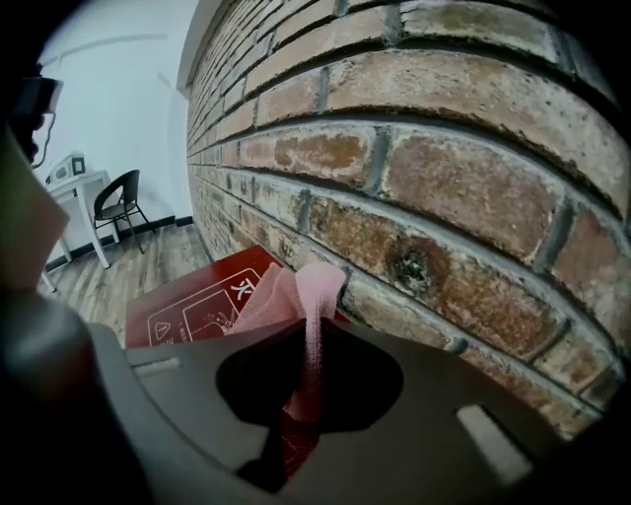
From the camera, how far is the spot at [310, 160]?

12.4 cm

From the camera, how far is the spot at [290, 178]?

14.9 cm

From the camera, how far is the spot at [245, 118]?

17.7 cm

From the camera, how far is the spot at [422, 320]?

9.4 cm

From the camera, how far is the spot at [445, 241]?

7.3 cm

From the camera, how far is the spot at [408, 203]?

8.2 cm

